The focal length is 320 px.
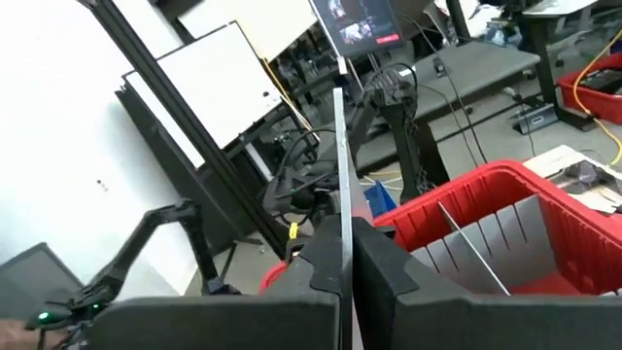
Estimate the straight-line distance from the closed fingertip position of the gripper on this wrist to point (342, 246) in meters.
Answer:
0.027

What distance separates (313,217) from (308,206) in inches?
0.75

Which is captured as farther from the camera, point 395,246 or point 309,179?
point 309,179

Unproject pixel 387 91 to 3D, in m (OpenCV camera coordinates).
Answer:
(0.141, -0.166, 0.624)

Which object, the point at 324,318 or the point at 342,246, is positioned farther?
the point at 342,246

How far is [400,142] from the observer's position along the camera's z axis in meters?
0.676

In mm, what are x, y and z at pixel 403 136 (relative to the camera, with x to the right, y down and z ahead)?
(186, -82, 667)

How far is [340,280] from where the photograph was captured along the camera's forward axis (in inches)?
2.55

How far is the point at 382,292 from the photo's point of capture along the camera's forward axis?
6.5 centimetres

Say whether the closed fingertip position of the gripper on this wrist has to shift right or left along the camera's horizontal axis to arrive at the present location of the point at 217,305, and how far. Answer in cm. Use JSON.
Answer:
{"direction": "left", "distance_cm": 2.1}

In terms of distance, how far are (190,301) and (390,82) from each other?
0.640 metres

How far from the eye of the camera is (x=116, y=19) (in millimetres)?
516

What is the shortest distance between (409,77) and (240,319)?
2.210 ft

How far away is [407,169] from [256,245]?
2131mm

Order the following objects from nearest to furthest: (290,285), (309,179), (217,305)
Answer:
(217,305), (290,285), (309,179)

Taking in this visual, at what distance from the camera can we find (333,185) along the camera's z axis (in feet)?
1.697

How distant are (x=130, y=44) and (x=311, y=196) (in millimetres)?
405

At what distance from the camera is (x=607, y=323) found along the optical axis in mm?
35

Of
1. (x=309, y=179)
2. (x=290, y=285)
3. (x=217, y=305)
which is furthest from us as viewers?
(x=309, y=179)

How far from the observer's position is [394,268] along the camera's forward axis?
6.8 cm

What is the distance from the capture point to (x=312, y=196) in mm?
496

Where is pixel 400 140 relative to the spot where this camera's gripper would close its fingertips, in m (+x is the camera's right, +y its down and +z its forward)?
(0.171, -0.093, 0.564)

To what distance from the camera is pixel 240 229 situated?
9.365ft

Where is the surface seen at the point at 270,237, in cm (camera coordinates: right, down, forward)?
(-10.5, 14.3, 72.3)

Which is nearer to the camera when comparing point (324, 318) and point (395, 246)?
point (324, 318)

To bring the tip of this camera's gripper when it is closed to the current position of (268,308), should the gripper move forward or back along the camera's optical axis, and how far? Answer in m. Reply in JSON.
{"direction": "back", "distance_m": 0.075}

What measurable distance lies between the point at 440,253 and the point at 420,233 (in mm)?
44
